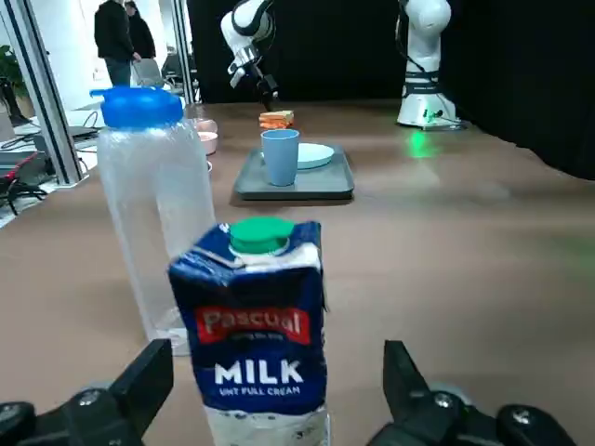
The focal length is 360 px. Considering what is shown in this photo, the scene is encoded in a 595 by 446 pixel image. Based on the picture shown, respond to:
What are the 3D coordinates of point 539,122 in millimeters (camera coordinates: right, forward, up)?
(644, 957, 284)

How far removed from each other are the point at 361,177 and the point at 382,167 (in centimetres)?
9.0

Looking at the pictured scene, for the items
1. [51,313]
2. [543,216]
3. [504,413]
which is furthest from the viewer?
[543,216]

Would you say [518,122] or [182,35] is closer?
[518,122]

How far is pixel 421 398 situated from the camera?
100mm

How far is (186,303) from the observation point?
0.163 metres

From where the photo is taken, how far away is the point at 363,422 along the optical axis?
0.988ft

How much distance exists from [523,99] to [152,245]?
3.639 feet

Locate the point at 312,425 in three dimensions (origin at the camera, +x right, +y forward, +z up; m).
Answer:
(0.007, 0.195, -0.107)

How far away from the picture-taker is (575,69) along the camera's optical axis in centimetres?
83.6

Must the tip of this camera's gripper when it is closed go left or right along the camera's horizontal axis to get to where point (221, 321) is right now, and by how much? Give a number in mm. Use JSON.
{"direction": "left", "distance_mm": 28}

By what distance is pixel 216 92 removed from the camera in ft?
6.072

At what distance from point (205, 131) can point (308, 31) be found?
3.135 ft

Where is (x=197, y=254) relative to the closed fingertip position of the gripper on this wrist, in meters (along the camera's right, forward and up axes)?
(-0.040, 0.015, 0.038)

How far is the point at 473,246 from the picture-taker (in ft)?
1.792

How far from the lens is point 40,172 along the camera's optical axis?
843 mm

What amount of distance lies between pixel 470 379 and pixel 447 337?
54mm

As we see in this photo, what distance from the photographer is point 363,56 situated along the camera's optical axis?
1.756 metres

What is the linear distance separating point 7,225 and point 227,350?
0.687m

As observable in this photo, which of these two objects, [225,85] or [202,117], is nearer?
[202,117]

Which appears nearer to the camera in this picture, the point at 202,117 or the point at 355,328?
the point at 355,328

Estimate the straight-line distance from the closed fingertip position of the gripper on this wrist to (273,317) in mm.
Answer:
14

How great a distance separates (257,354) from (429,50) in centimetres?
126.1

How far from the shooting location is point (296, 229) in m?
0.196

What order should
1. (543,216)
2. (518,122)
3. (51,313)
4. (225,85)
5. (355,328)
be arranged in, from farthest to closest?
(225,85), (518,122), (543,216), (51,313), (355,328)

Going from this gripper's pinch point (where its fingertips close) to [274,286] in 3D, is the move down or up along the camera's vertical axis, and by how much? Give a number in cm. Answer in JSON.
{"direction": "up", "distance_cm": 2.5}

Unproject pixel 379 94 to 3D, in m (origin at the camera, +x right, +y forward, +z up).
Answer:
(0.411, 1.835, 0.684)
